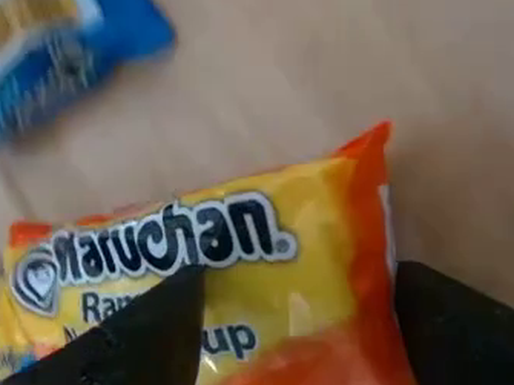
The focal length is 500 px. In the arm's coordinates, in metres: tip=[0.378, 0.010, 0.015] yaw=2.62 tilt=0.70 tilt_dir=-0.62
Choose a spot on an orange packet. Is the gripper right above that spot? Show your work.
Orange packet: at (249, 325)
Going straight down, the gripper lands at: (298, 281)
Error right in the picture ≈ -0.007 m
Error up in the picture ≈ -0.010 m
Picture right, in the arm's axes = (cos(yaw), sin(yaw)) = (cos(2.62), sin(2.62)) = (-0.867, 0.498)
Picture up, in the arm's axes = (-sin(yaw), cos(yaw)) = (-0.498, -0.867)
Move = error right × picture right + error up × picture up = -0.007 × (-0.867, 0.498) + (-0.010) × (-0.498, -0.867) = (0.011, 0.005) m
Goal = tip + move = (0.378, 0.010) + (0.011, 0.005) = (0.389, 0.015) m
Distance to move = √(0.011² + 0.005²) = 0.012 m
Lined up (within 0.02 m)? 0.012 < 0.02, so yes
